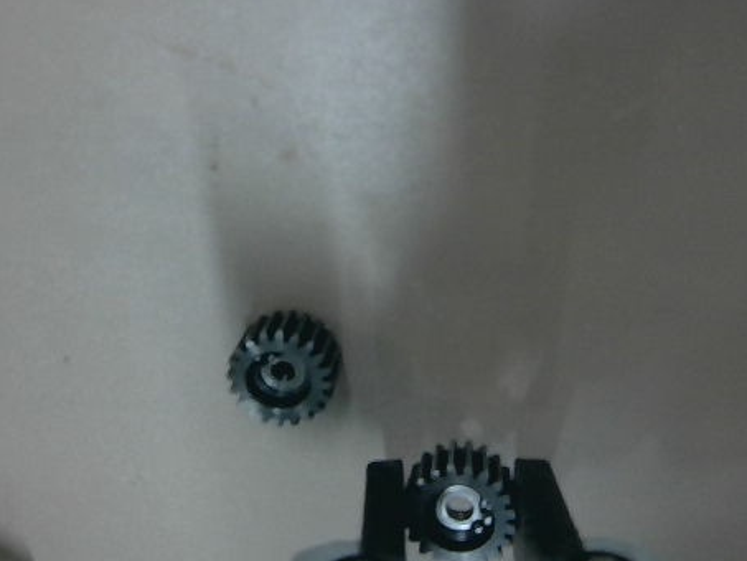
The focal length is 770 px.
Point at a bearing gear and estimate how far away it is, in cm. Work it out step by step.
Location: (286, 358)
Opposite edges: (256, 417), (315, 319)
Apparent size = √((315 - 256)² + (417 - 319)²) = 114 px
True size ≈ 2.5 cm
Depth = focal length × true size / apparent size = 770 × 2.5 / 114 = 16.9 cm
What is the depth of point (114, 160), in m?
0.159
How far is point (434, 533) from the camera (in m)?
0.150
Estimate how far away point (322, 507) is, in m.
0.191
